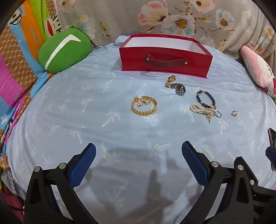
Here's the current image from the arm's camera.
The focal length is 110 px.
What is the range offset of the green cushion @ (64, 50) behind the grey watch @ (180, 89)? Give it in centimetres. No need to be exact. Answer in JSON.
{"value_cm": 16}
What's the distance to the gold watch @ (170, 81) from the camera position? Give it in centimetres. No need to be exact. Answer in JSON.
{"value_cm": 30}
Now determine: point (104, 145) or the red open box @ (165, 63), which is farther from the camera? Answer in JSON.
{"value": "red open box @ (165, 63)"}
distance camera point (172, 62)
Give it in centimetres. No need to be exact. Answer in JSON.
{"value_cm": 30}
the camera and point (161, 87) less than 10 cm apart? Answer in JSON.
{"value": false}
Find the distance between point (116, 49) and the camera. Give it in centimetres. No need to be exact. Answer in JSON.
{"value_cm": 51}
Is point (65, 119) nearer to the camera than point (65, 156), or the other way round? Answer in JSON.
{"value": "point (65, 156)"}
